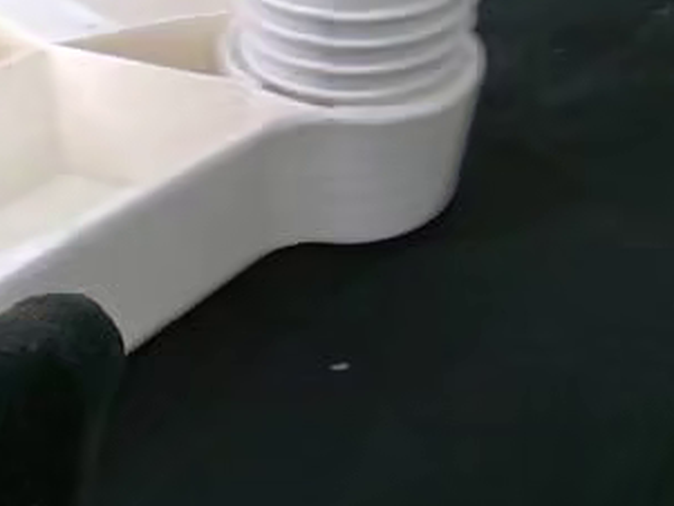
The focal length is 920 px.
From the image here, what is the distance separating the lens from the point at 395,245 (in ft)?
0.77

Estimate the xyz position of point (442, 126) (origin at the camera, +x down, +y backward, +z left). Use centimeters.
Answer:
(-3.0, -21.8, -2.5)

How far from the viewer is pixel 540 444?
19.5 cm

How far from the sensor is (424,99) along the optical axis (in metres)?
0.21

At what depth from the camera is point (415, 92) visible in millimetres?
212

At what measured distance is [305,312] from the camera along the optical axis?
8.49 inches

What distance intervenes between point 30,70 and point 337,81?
0.219ft

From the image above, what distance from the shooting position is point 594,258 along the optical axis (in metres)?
0.24

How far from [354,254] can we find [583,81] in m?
0.12

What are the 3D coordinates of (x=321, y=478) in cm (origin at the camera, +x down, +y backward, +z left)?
(4.4, -18.5, 0.3)

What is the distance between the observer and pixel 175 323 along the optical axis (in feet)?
0.68

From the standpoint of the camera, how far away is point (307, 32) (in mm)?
198

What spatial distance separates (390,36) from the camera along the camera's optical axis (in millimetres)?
205

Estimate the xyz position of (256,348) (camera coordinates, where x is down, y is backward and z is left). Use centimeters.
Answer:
(2.1, -20.7, 1.8)
